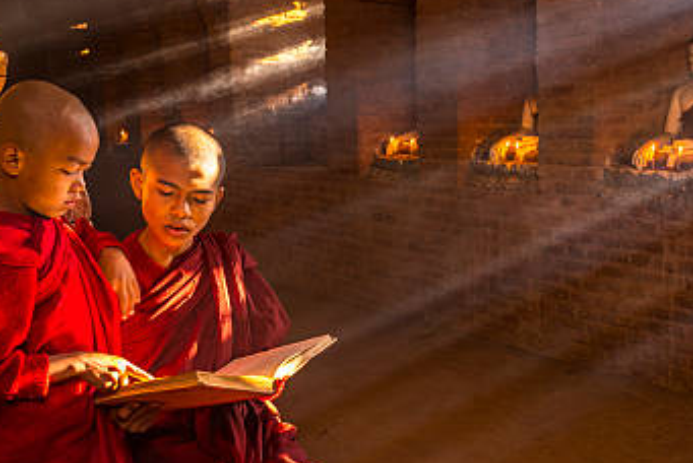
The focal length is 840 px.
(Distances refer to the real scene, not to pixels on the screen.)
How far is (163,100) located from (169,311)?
10.1 m

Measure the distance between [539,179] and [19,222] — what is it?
204 inches

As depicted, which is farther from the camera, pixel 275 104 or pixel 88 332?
pixel 275 104

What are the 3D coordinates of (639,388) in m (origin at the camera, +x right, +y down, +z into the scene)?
(2.07, 1.11, 5.78)

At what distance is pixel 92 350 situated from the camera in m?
2.28

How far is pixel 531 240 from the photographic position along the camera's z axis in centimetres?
675

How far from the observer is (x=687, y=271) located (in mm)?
5573

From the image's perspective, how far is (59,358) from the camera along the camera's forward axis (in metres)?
2.15

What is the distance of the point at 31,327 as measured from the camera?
216 centimetres

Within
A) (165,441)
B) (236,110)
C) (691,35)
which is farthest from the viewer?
(236,110)

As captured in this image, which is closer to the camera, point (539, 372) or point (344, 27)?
point (539, 372)

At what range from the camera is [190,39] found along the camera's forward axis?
1159 centimetres

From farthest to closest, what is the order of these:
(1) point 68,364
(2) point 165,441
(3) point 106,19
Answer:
(3) point 106,19 > (2) point 165,441 > (1) point 68,364

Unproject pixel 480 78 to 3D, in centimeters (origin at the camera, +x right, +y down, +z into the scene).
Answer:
(120, -137, 747)

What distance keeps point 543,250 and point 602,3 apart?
1948mm

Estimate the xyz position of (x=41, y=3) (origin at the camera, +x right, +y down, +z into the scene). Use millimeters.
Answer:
(-5996, -4516, 17314)

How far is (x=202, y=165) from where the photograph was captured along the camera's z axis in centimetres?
263

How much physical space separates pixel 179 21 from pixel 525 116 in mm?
6086

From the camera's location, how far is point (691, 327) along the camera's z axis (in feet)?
18.2

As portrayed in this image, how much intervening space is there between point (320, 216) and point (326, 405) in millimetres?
3698

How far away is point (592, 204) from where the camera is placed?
20.5 ft

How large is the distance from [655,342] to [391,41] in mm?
4358

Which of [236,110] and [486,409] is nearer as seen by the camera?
[486,409]
